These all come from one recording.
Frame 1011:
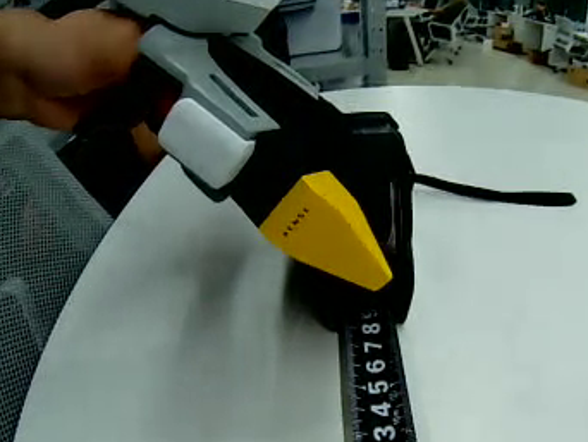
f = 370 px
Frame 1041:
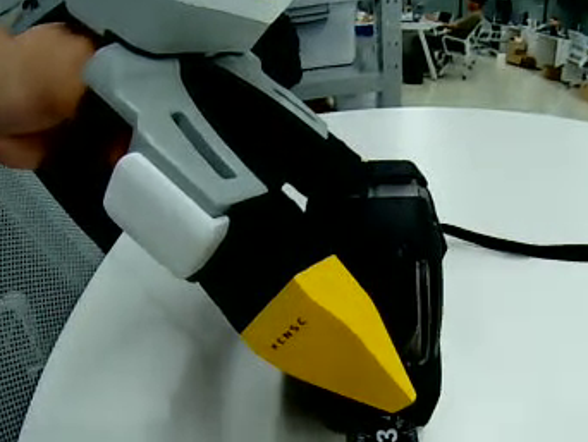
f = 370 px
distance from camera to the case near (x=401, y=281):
11 cm
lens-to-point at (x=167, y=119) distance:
9 cm
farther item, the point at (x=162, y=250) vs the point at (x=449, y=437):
The point at (x=449, y=437)
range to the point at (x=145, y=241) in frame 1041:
8 cm
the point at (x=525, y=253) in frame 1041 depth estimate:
20 cm
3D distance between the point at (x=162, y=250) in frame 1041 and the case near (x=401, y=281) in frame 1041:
7 cm
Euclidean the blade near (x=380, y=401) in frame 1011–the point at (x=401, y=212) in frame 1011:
8 cm
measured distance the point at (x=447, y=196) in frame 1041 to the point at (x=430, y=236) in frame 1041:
18 cm
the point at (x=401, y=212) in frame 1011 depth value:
15 cm
